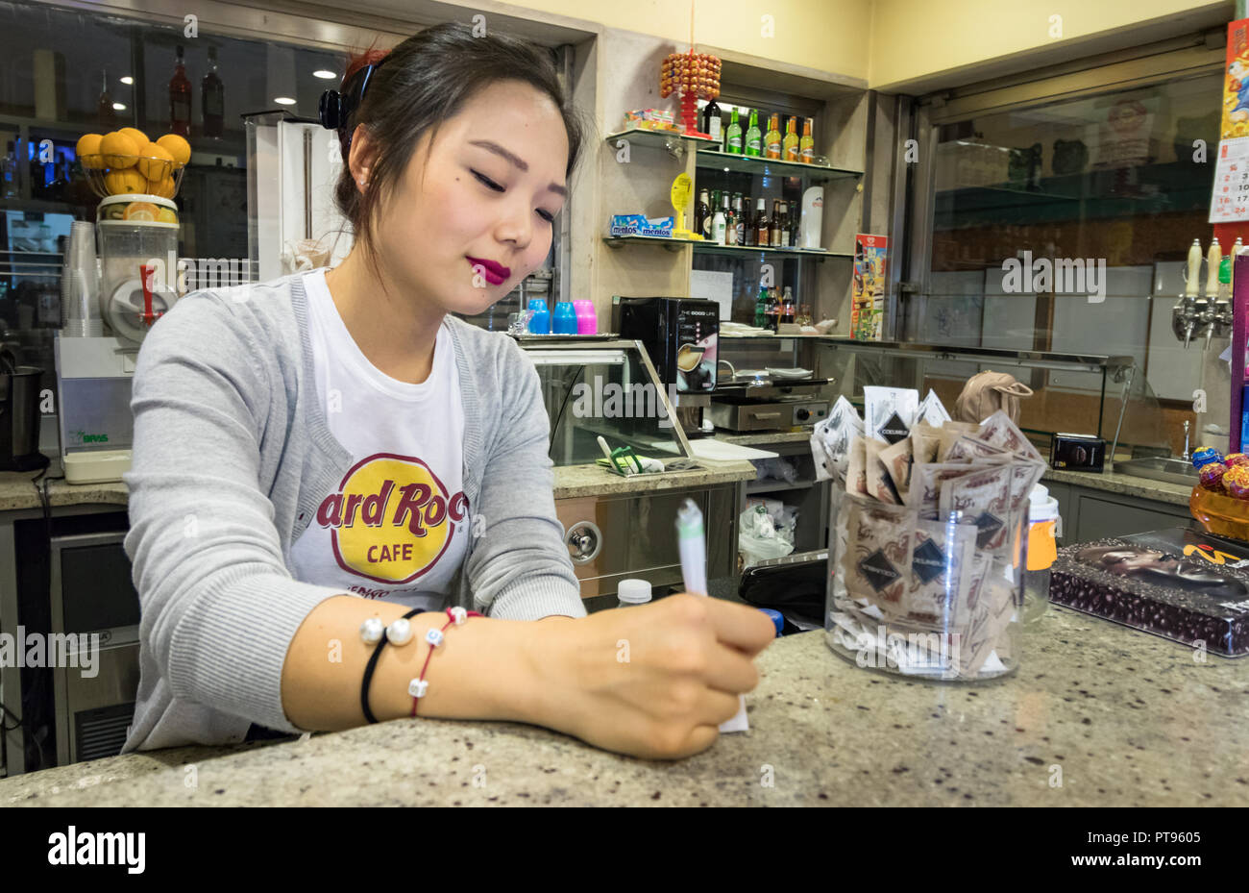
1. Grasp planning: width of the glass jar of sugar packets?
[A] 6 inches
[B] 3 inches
[A] 6 inches
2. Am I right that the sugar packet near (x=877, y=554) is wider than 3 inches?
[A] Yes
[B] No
[B] No
